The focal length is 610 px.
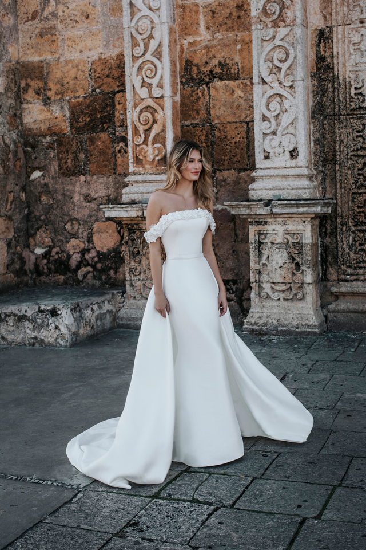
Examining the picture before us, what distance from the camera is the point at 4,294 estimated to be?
21.7ft

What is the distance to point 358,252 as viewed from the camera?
577 centimetres

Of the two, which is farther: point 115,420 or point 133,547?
point 115,420

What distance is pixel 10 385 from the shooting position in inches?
177

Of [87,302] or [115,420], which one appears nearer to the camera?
[115,420]

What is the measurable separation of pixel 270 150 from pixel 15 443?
3.42m

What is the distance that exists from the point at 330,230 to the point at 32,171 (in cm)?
337

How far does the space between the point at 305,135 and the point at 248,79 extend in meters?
0.96

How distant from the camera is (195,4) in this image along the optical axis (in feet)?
19.7

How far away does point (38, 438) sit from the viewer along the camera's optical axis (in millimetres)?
3463

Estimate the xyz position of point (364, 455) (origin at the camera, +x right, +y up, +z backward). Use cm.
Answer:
(90, -90, -303)

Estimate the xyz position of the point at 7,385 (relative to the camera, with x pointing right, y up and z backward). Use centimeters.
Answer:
(-129, -81, -448)

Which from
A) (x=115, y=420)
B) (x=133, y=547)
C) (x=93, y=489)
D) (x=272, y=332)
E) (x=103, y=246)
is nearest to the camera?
(x=133, y=547)

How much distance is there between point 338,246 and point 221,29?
2.41 meters

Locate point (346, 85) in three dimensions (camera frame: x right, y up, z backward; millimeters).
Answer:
(1517, 1750, -5637)

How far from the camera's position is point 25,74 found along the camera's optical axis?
677 cm

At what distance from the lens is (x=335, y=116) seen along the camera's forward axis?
18.7 ft

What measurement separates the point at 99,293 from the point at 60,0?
10.5 ft

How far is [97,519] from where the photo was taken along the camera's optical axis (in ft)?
8.26

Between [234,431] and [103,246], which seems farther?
[103,246]

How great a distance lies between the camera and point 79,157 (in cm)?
662

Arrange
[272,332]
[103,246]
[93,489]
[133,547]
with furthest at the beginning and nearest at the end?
[103,246] > [272,332] > [93,489] > [133,547]

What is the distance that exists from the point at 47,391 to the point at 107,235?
8.59ft
